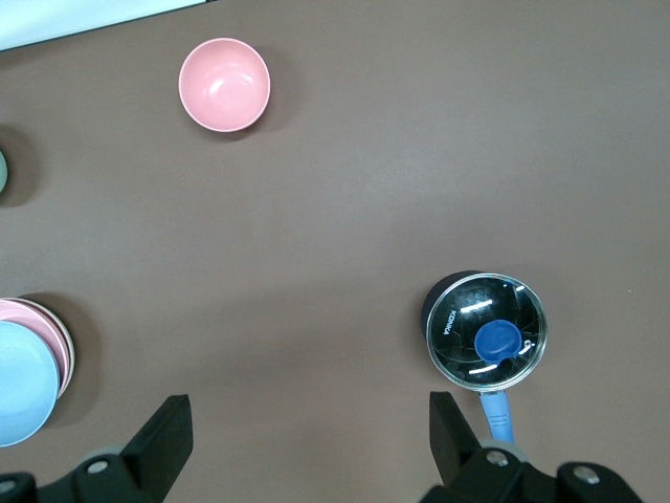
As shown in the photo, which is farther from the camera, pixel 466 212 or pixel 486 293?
pixel 466 212

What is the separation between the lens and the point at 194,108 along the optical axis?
616 millimetres

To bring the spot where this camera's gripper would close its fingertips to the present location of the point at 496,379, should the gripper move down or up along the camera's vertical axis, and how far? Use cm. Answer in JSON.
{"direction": "down", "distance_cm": 12.3}

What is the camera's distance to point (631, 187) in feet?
2.058

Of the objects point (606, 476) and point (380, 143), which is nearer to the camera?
point (606, 476)

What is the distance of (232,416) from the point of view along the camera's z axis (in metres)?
0.675

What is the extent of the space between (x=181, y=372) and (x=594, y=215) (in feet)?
2.347

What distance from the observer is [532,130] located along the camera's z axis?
0.627 meters

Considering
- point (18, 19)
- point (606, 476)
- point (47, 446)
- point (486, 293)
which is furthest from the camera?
point (47, 446)

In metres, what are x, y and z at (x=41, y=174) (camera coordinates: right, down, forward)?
(-0.490, -0.130, 0.663)

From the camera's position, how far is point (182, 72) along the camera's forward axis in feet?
1.971

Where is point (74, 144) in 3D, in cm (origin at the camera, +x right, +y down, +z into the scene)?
(-43.1, -17.9, 65.7)

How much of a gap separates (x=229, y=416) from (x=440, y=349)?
0.368 m

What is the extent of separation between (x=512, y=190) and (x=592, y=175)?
0.410 ft

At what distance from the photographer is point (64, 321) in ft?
2.230

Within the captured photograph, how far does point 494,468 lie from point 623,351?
2.304 ft

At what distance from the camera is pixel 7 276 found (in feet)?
2.220

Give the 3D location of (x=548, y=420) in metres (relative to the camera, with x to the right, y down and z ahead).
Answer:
(0.346, 0.275, 0.660)

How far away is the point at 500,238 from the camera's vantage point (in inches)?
25.29

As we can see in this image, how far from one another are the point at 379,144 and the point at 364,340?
0.315 m

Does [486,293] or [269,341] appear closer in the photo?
[486,293]

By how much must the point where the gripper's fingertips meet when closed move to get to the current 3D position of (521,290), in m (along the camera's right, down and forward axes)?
(0.269, -0.007, 0.401)

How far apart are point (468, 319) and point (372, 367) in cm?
18.7

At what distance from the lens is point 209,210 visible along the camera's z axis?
2.156 ft

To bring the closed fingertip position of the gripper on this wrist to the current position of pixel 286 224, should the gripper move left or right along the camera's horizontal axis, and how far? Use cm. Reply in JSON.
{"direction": "left", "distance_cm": 7.2}

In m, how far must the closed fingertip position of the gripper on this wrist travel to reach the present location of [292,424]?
0.561

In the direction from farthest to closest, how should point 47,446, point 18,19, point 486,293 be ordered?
1. point 47,446
2. point 18,19
3. point 486,293
